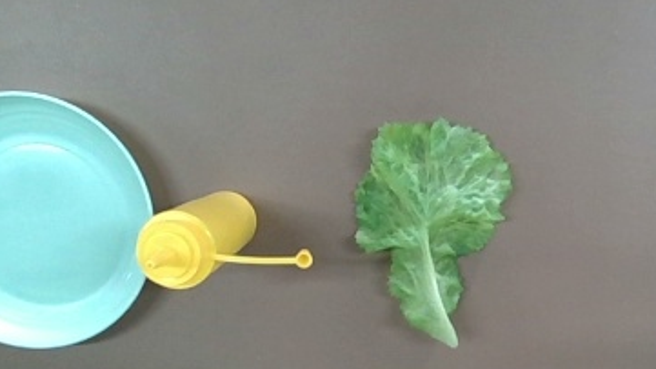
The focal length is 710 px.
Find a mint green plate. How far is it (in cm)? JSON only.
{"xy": [26, 206], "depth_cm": 55.2}
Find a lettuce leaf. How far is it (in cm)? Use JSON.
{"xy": [433, 189], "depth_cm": 53.5}
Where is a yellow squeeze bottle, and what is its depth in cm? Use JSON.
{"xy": [184, 244], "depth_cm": 41.0}
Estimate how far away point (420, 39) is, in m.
0.53
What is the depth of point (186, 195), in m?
0.55
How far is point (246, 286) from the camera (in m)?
0.57
